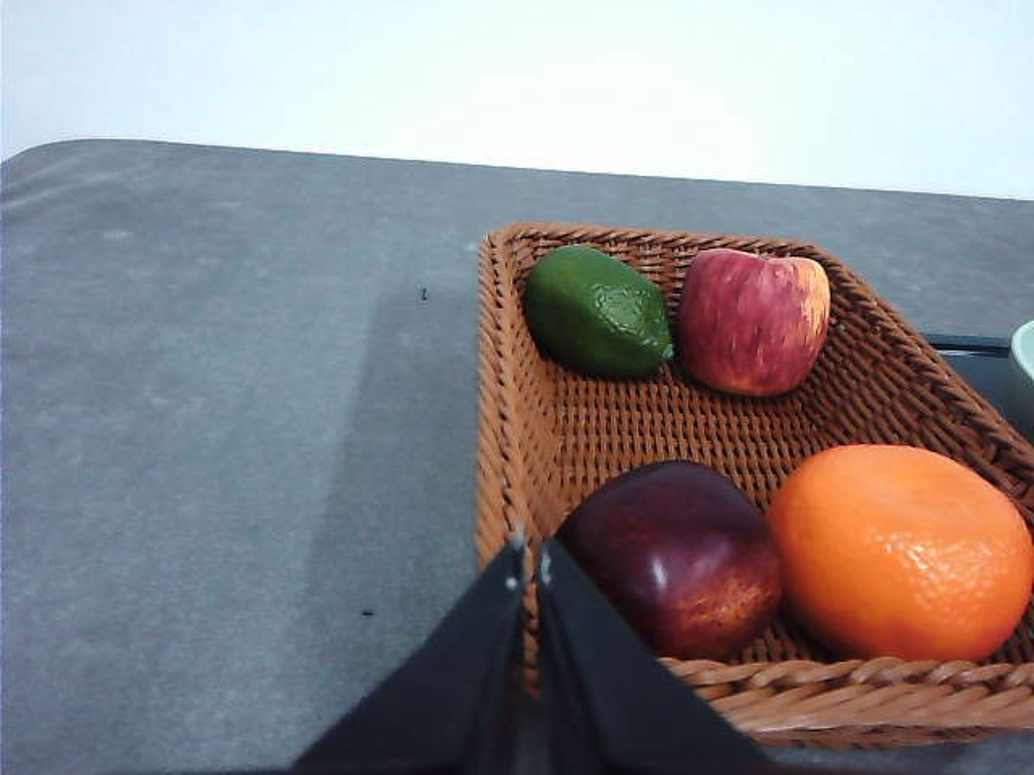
If someone pokes the left side of the red-yellow apple from the camera's perspective, does it slide farther or closer with respect to the green fruit at (598, 312)? farther
Looking from the bottom of the picture upward, is the red-yellow apple seen earlier than the dark red fruit at (679, 557)? no
Were this image turned on its side clockwise, would the green fruit at (598, 312) be shown above or below the orange fruit at (903, 554)? above
Which way in the image should the orange fruit at (903, 554) be dragged so it ends up nearer the dark red fruit at (679, 557), right or left? left
Rotating the picture 90 degrees counterclockwise, which would sit farther right, the dark red fruit at (679, 557) or the red-yellow apple? the dark red fruit
